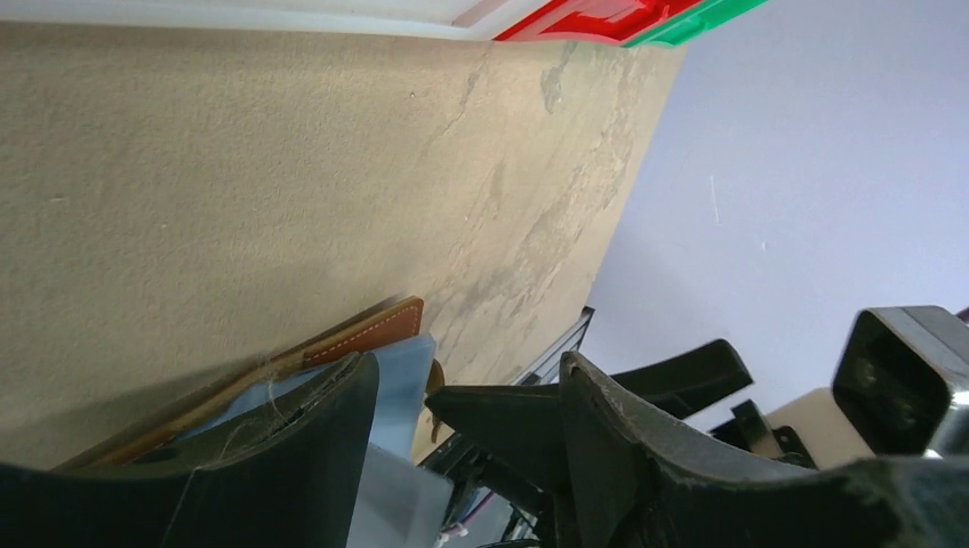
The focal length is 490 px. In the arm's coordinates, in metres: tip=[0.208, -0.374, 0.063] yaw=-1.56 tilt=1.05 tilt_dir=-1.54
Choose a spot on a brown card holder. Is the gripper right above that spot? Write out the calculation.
Brown card holder: pixel (389, 325)
Where the gripper would land: (331, 294)
Offset right in the picture ≈ 0.013 m
Offset up in the picture ≈ -0.025 m
Picture right, in the arm's axes = (cos(yaw), sin(yaw)) = (cos(-1.56), sin(-1.56)) = (0.011, -1.000)
Picture up, in the arm's axes = (-sin(yaw), cos(yaw)) = (1.000, 0.011)
Move = offset right * picture right + offset up * picture up = 0.013 * (0.011, -1.000) + (-0.025) * (1.000, 0.011) = (-0.025, -0.013) m
Goal = tip + move = (0.208, -0.374) + (-0.025, -0.013) = (0.183, -0.387) m
Length of the move = sqrt((-0.025)^2 + (-0.013)^2) = 0.028 m
Lined up (within 0.02 m)? 0.028 >= 0.02, so no
